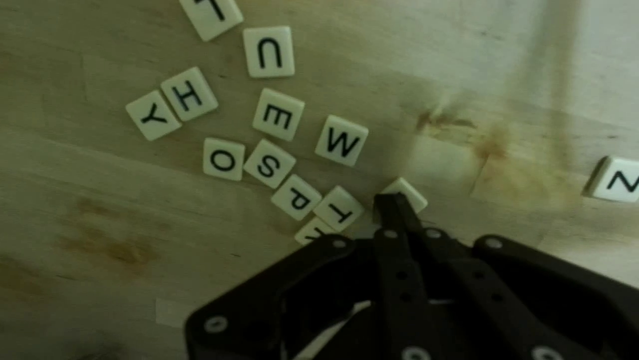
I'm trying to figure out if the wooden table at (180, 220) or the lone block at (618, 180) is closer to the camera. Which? The lone block.
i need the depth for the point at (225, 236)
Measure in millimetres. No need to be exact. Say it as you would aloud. One hundred ninety-seven millimetres.
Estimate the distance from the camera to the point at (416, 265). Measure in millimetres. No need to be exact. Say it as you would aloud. One hundred two millimetres.
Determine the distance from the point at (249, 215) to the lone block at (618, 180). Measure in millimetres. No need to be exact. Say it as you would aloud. One hundred sixty-seven millimetres.
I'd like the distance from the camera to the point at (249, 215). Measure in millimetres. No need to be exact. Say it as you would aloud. One hundred eighty-nine millimetres.
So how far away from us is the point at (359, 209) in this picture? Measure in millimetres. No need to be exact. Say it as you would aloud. One hundred seventy-five millimetres.
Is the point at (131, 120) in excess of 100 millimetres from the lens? Yep.
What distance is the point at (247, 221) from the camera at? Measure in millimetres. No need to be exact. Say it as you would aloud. One hundred ninety-one millimetres.
